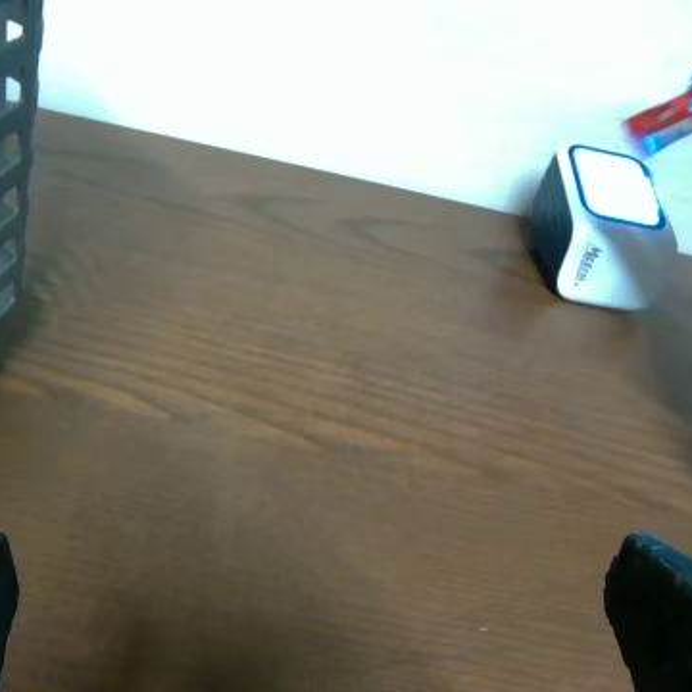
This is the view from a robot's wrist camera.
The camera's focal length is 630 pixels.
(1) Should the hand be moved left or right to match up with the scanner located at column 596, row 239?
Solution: right
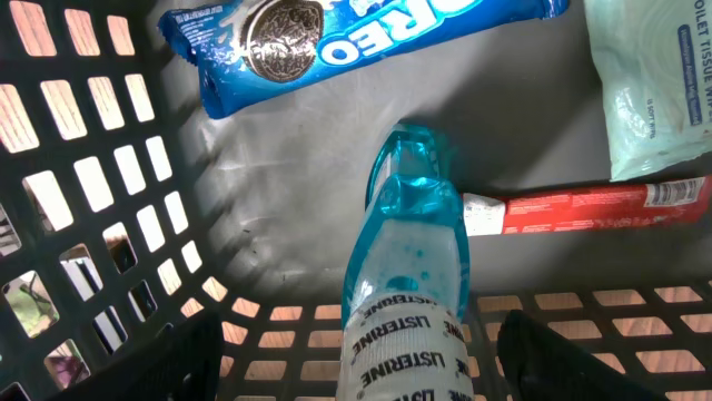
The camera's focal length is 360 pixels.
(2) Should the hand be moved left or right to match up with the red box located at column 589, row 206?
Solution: right
